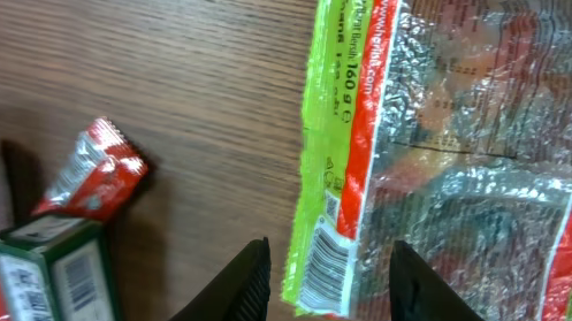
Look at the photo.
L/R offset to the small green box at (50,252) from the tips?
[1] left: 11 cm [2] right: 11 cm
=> 1
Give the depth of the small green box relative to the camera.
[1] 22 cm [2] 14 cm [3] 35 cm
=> 2
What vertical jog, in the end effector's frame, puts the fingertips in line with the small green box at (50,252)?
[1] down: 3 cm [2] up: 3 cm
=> 1
